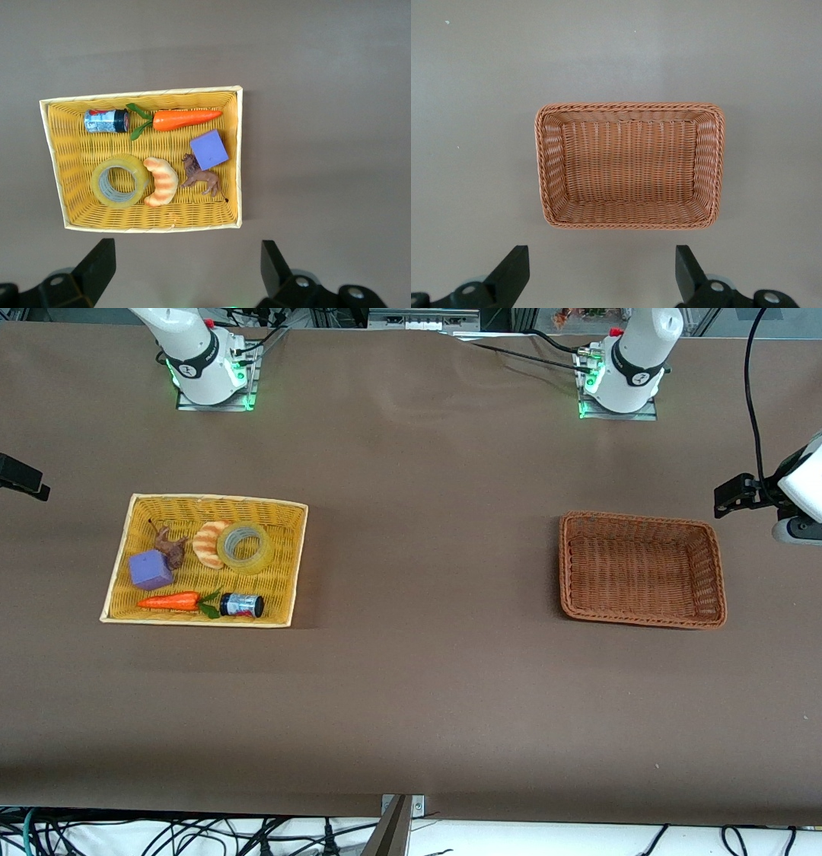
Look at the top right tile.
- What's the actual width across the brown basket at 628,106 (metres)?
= 0.236
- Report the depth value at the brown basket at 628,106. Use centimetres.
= 43.9
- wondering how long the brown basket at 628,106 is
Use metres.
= 0.340
